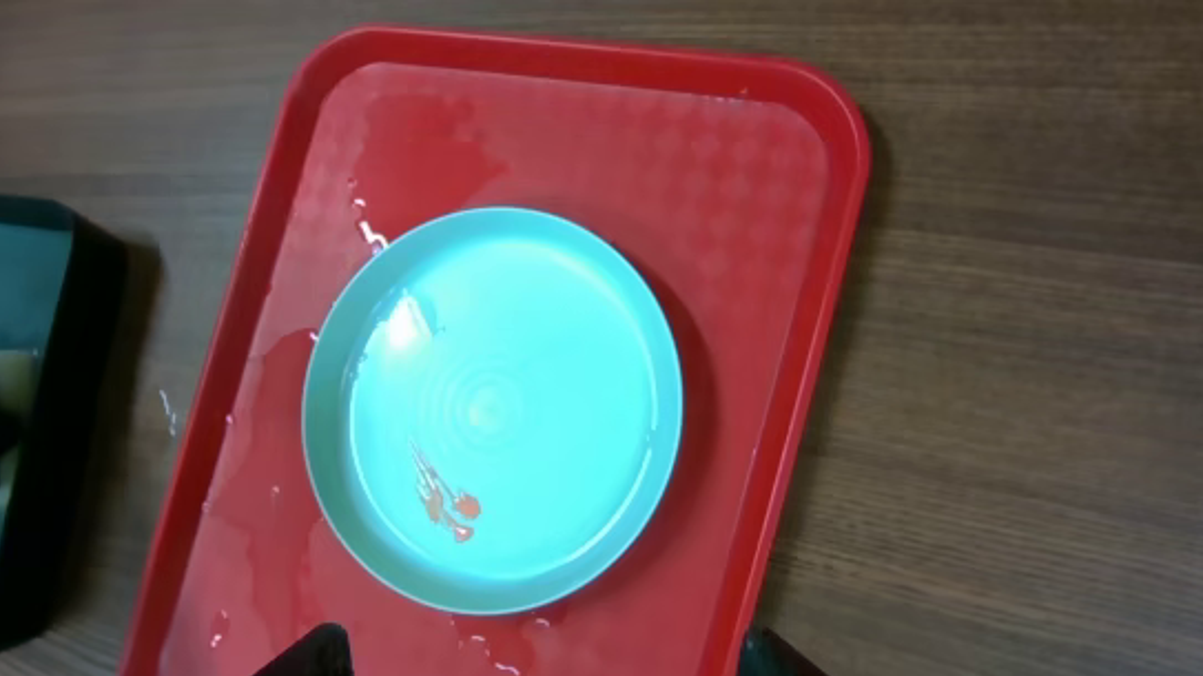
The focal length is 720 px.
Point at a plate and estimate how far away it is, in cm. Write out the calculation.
Pixel: (492, 388)
Edges: (491, 209), (491, 612)
Size in the image = 612 - 209 = 403 px
Actual size: about 18.6 cm
Depth = focal length * actual size / size in the image = 720 * 18.6 / 403 = 33.2 cm
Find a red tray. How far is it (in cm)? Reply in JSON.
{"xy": [694, 151], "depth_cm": 32.7}
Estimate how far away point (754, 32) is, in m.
0.328
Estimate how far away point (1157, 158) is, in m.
0.273
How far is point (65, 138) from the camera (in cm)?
46.2
